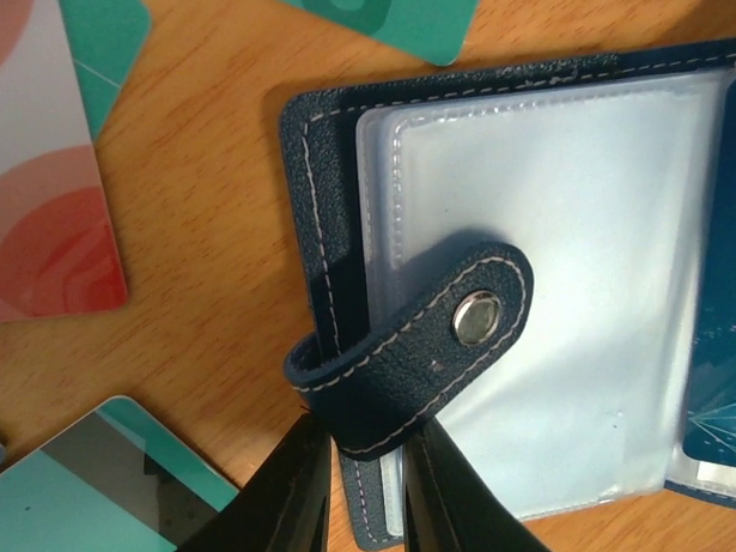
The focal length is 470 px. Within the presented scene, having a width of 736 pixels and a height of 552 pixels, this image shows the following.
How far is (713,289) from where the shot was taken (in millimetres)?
89

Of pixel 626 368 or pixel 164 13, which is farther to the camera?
pixel 626 368

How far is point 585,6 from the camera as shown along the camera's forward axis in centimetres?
7.7

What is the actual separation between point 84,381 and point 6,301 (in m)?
0.019

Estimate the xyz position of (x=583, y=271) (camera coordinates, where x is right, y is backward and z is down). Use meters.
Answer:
(0.039, -0.085, -0.001)

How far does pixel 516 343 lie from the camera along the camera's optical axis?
0.088 metres

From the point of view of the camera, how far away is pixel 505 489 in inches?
4.07

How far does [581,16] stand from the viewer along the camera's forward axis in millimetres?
77

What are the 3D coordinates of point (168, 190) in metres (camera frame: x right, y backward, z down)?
(-0.032, -0.074, -0.014)

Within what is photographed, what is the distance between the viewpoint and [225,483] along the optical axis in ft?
0.322

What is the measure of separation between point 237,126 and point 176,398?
5.2 centimetres

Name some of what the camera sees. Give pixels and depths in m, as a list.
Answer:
- card holder (326,168): 0.073 m

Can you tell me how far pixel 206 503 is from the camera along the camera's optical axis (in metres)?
0.099

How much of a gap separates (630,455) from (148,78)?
0.122 metres

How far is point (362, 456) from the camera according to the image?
0.260 feet

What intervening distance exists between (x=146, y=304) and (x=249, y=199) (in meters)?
0.026

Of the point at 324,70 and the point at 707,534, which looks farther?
the point at 707,534

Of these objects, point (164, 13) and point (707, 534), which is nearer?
point (164, 13)
